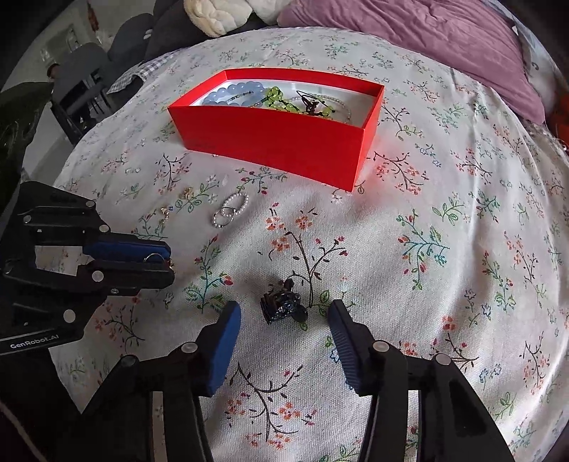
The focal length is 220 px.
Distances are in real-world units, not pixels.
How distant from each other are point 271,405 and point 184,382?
6.0 cm

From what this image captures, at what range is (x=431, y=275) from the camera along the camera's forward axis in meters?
0.116

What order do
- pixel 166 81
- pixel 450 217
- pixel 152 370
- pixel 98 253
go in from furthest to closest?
pixel 166 81, pixel 450 217, pixel 98 253, pixel 152 370

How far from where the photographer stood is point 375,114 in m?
0.128

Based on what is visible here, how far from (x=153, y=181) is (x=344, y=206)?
0.183m

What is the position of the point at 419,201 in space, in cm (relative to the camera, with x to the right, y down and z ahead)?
(10.4, -3.8, 14.4)

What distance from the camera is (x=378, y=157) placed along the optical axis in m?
0.168

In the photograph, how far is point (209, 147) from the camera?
7.19 inches

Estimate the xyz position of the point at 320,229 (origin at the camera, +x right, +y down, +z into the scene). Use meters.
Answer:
(0.022, -0.014, 0.137)

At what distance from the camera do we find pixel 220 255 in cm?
13.6

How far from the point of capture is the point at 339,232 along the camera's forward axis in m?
0.135

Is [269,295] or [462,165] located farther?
[462,165]

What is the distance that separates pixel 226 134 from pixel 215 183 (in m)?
0.043

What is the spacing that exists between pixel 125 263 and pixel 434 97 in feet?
1.282

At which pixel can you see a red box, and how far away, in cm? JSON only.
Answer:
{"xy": [284, 141], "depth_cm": 14.1}

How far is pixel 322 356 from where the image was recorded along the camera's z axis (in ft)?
0.349

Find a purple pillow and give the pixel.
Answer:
(426,38)

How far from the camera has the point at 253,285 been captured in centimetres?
12.9

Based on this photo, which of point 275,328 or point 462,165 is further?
point 462,165
